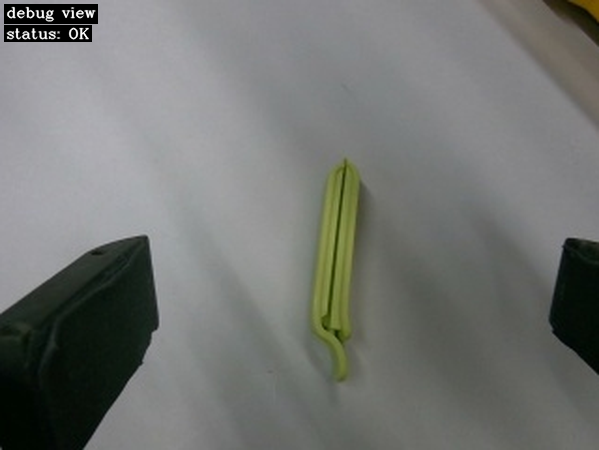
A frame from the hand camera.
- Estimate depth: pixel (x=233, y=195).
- approximately 5.5 inches
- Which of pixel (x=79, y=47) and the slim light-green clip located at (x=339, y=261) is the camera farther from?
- pixel (x=79, y=47)
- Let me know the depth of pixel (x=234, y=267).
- approximately 5.2 inches
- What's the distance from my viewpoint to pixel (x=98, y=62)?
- approximately 6.0 inches
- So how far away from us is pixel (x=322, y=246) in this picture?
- approximately 4.8 inches
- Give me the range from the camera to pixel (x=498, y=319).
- approximately 5.2 inches
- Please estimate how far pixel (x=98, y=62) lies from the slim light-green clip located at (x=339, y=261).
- approximately 4.5 inches
